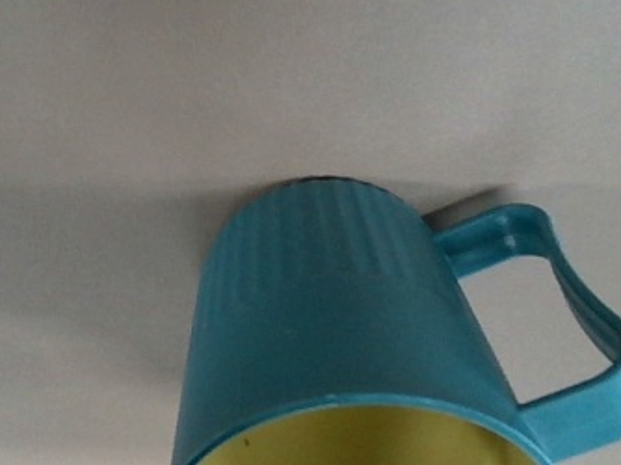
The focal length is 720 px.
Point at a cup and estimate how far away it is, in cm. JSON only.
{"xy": [363, 438], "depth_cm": 21.2}
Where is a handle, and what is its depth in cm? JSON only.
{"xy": [586, 415], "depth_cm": 16.3}
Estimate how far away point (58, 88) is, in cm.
19.5
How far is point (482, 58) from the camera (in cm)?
18.6
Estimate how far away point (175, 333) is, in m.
0.24
